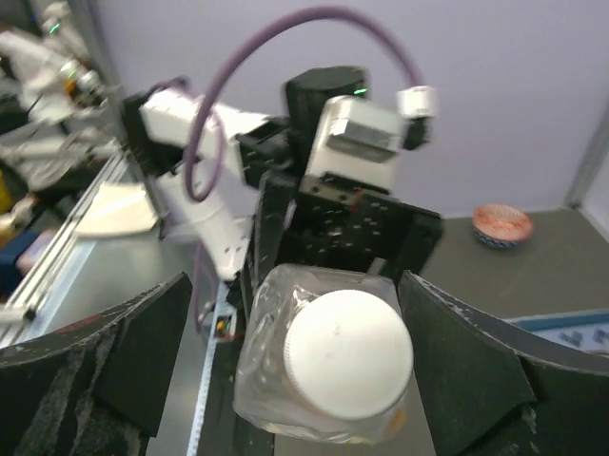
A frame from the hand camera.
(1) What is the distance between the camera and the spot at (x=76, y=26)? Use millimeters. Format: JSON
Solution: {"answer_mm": 638}
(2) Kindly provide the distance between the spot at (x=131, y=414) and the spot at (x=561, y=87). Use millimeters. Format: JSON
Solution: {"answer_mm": 920}
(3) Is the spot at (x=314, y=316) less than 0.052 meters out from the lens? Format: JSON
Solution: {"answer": false}
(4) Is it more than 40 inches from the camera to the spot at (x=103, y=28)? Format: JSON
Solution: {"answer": false}
